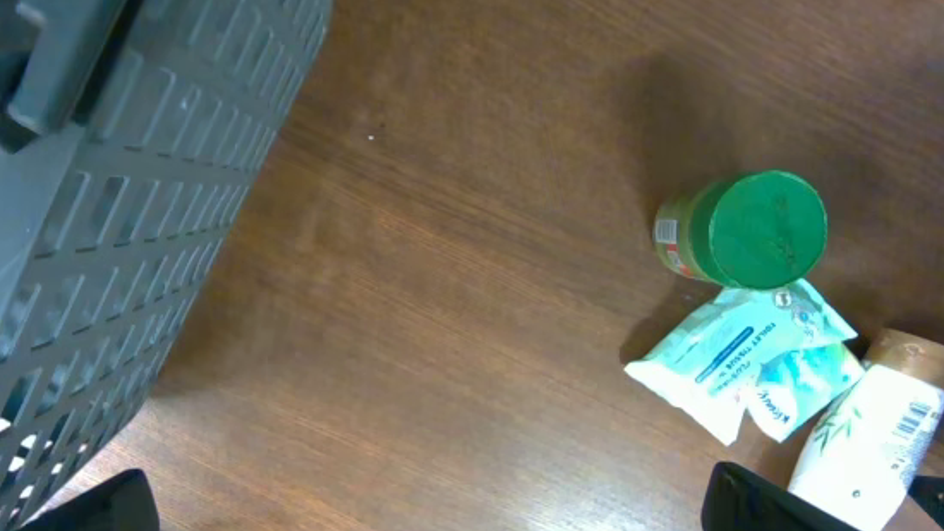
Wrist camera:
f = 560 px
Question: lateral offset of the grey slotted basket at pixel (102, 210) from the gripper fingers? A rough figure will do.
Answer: Left 11 centimeters.

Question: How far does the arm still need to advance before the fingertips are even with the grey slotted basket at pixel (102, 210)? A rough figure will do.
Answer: 11 centimeters.

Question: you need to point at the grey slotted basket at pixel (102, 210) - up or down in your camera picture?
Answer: Up.

